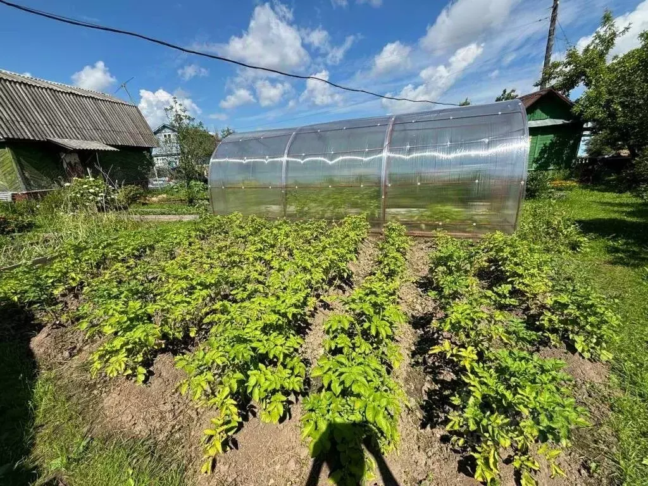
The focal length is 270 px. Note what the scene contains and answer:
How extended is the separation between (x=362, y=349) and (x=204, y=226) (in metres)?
7.03

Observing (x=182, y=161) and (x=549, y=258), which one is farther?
(x=182, y=161)

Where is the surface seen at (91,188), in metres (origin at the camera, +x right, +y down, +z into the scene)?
(-9.94, -2.31, 11.60)

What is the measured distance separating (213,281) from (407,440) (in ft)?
10.4

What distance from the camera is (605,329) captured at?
3.09 meters

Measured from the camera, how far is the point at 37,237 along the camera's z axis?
8.05m

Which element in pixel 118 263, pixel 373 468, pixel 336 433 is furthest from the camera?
pixel 118 263

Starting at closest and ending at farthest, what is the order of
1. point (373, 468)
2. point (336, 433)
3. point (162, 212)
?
point (336, 433), point (373, 468), point (162, 212)

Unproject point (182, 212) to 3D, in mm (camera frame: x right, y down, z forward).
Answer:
(-7209, -1564, 13828)

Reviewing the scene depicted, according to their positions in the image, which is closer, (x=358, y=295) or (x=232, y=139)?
(x=358, y=295)

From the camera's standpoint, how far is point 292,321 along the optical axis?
332 centimetres

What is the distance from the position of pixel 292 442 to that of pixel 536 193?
1516cm

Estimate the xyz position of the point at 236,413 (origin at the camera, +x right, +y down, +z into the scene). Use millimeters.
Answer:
(-781, 1520, 2418)

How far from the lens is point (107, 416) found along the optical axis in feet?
9.61

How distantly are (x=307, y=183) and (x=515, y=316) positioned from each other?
6.72 meters

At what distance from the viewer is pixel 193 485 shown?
7.58 feet

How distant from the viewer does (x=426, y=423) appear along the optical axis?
9.09ft

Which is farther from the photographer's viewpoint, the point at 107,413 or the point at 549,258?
the point at 549,258

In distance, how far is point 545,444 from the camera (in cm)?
222

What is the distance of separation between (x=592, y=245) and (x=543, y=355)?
5.15 meters

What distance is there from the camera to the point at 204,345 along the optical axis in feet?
9.94

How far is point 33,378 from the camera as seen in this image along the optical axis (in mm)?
3373

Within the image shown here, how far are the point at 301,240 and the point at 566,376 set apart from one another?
5378 millimetres
